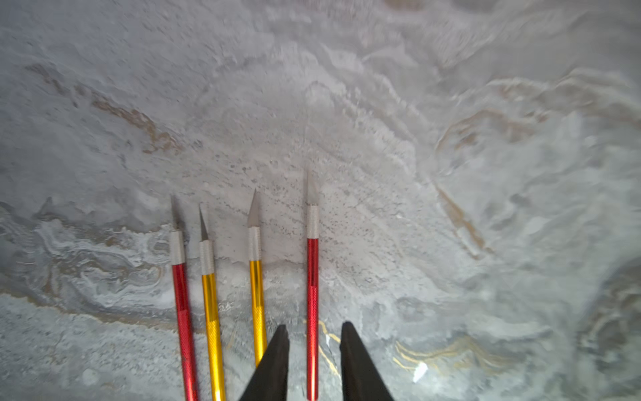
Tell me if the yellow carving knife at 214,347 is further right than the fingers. no
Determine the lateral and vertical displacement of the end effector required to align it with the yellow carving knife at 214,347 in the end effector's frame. 2.5 in to the left and 2.0 in down
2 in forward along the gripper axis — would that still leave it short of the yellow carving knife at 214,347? no
